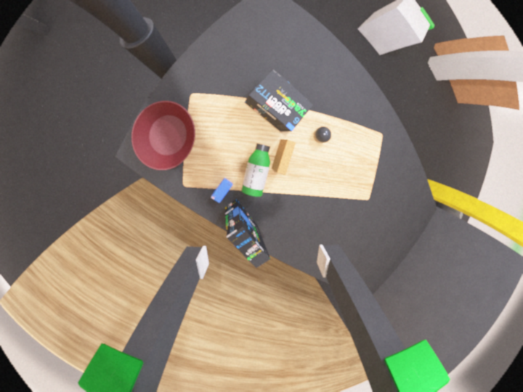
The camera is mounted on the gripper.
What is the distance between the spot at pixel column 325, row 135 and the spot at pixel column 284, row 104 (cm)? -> 12.9
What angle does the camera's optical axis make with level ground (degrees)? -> 68
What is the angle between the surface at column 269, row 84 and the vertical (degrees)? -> 90
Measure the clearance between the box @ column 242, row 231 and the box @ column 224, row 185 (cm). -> 2.2
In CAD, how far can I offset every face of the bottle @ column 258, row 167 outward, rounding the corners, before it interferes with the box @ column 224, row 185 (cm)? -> 2.1
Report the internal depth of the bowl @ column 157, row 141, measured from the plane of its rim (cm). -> 3.8
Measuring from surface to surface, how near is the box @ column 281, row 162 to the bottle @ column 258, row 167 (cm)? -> 1.2
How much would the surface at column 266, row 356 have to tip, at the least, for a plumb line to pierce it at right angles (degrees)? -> 90
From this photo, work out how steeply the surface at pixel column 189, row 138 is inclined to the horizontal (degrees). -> 57
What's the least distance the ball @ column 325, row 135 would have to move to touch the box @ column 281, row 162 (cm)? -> 6.3
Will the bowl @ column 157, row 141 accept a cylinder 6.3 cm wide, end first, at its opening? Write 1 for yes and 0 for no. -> 1
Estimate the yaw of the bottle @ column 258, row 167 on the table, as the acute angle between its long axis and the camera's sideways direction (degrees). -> 76
